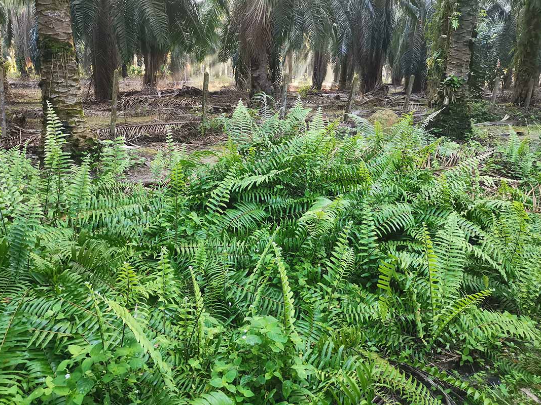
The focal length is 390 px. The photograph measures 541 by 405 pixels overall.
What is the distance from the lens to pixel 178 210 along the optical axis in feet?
10.2

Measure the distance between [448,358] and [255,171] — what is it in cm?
220

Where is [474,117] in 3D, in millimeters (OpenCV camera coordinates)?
(6962, -2893, 13219)

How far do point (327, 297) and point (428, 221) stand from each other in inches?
58.6

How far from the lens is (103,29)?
1448 cm

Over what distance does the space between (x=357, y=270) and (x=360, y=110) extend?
12894mm

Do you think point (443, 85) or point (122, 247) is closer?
point (122, 247)

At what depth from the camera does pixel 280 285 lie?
9.02ft

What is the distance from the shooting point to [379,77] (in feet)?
75.3

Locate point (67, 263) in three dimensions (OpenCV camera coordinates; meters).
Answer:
(-1.27, 0.38, 2.39)

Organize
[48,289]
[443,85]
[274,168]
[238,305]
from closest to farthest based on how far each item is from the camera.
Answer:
1. [48,289]
2. [238,305]
3. [274,168]
4. [443,85]

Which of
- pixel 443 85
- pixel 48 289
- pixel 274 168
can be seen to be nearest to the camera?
pixel 48 289

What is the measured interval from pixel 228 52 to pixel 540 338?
48.3ft

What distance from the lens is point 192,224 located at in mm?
3121

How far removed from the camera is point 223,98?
673 inches

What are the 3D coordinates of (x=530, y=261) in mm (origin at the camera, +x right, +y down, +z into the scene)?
(1988, 457, 2975)

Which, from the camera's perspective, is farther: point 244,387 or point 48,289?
point 48,289

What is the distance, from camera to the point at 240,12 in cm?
1133

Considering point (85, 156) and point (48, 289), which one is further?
point (85, 156)

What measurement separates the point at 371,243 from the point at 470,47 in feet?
24.5

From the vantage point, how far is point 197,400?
158cm

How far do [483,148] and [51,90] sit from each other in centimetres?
771

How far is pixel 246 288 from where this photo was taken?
2584 mm
